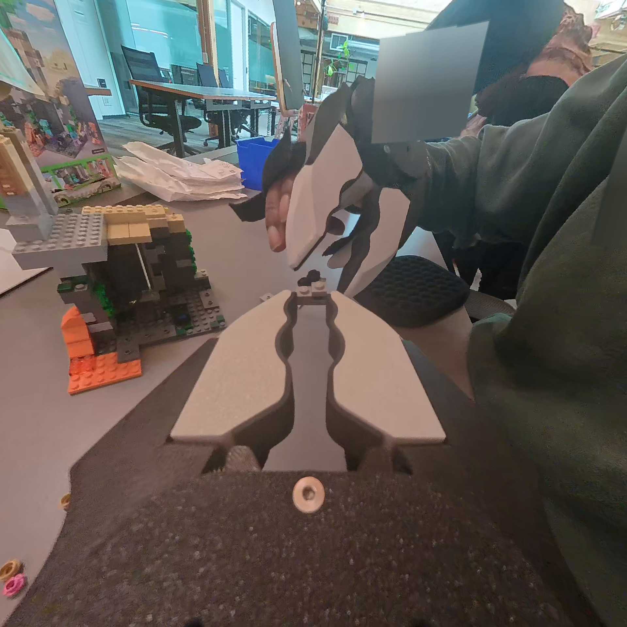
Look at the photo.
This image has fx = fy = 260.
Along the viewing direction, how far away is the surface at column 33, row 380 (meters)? The camera is 0.209 m from the surface at column 33, row 380.
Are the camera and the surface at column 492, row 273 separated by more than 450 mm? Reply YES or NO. YES
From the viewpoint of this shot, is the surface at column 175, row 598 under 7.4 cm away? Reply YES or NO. YES
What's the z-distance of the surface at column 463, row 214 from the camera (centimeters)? 35.7 cm from the camera.
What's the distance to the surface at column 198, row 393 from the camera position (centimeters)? Roughly 7.3 cm.
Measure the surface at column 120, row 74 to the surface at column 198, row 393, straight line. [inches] Close to 261.3 in.
